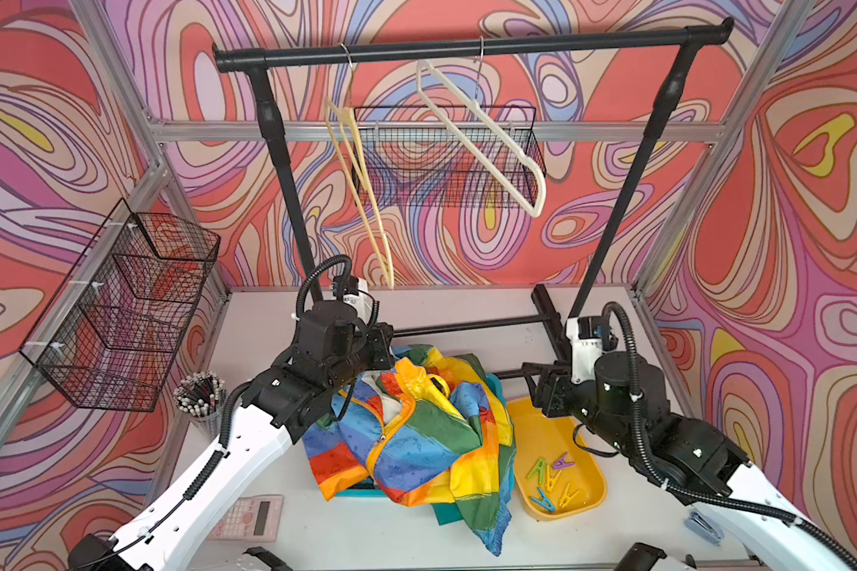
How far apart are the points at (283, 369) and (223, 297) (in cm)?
81.6
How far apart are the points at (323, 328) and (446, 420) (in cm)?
25.4
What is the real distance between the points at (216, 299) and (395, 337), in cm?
55.2
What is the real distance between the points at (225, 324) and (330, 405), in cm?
73.2
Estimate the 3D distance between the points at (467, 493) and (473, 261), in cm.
67.4
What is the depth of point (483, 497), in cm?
69.3
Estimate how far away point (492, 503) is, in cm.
68.7
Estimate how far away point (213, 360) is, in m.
1.092
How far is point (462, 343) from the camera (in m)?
1.102
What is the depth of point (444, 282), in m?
1.262
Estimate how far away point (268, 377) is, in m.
0.534
